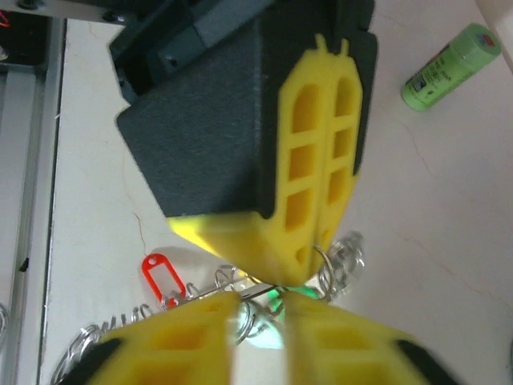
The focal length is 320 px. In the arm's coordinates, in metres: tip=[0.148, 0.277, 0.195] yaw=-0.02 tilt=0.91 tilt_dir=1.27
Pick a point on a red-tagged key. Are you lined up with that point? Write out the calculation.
Red-tagged key: at (152, 261)
Spot straight below the gripper: (183, 316)
Offset right in the image ≈ -0.029 m
Offset up in the image ≈ 0.043 m
Image right, in the arm's axes = (cos(yaw), sin(yaw)) = (cos(-0.02), sin(-0.02)) = (1.000, -0.020)
Image up, in the arm's axes = (-sin(yaw), cos(yaw)) = (0.020, 1.000)
Move = offset right × image right + offset up × image up = -0.029 × (1.000, -0.020) + 0.043 × (0.020, 1.000) = (-0.028, 0.044) m
Target = tip + move = (0.148, 0.277) + (-0.028, 0.044) = (0.120, 0.321) m
Distance to move = √((-0.028)² + 0.044²) = 0.052 m
Lined up (within 0.02 m)? 0.052 ≥ 0.02, so no
